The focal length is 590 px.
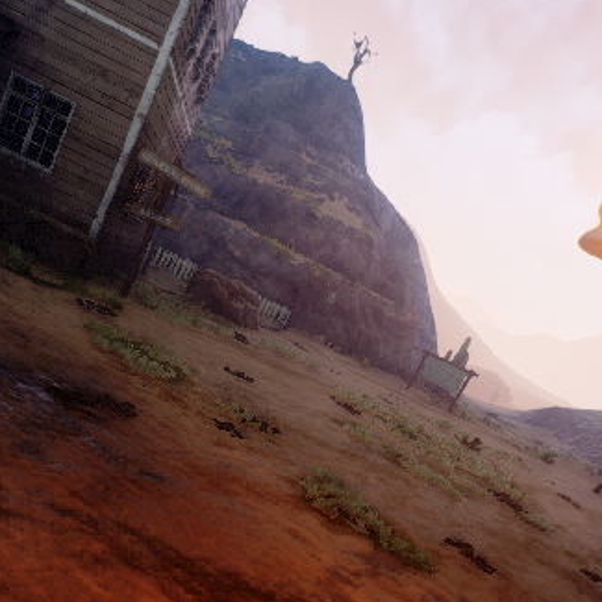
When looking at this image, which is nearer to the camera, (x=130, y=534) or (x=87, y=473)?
(x=130, y=534)

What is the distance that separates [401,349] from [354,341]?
18.0 ft

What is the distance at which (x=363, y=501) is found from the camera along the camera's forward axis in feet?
22.9

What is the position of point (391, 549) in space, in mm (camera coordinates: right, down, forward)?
(863, 2367, 5430)

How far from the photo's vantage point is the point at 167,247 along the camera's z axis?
1190 inches

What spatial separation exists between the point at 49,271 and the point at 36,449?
8.91m

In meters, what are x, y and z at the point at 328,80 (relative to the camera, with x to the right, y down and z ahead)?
(2.03, -19.19, 59.32)

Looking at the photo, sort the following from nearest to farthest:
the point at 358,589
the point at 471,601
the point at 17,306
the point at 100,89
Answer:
the point at 358,589
the point at 471,601
the point at 17,306
the point at 100,89

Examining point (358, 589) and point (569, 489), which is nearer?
point (358, 589)

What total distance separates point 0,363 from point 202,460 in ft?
7.25

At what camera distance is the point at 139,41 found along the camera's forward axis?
42.5ft

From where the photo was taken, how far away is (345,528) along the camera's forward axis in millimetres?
5637

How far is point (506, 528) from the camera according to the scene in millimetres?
9252

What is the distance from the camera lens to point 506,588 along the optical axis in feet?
20.6

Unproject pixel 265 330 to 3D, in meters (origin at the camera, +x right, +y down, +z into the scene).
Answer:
(-1.51, 1.33, 24.34)

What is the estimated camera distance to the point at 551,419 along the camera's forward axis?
56.8 metres

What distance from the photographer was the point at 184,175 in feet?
43.4

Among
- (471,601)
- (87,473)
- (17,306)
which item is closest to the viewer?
(87,473)

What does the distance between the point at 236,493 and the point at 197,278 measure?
53.5 ft

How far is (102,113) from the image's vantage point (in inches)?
508

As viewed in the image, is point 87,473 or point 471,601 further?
point 471,601

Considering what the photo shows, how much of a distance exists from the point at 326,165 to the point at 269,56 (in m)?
16.2

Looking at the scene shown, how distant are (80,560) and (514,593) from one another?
5.05 meters
